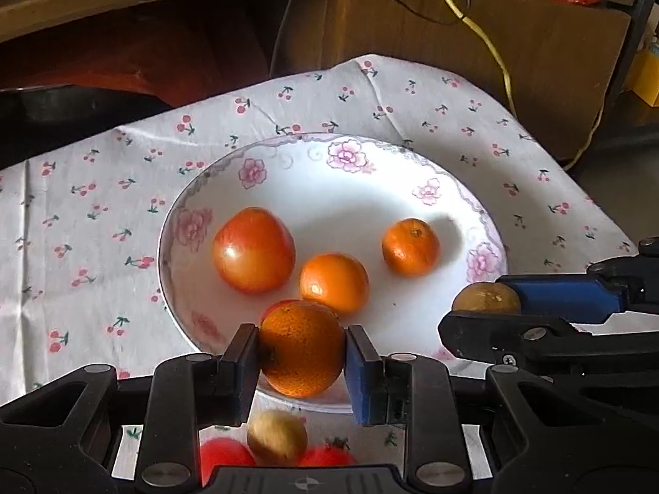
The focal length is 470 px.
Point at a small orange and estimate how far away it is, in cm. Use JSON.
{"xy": [333, 279], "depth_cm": 21.9}
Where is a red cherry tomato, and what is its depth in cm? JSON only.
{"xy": [253, 245], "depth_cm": 22.0}
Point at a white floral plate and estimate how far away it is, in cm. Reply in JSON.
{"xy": [336, 189], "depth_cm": 29.3}
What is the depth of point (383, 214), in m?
0.284
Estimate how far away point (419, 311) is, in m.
0.238
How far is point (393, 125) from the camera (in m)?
0.357
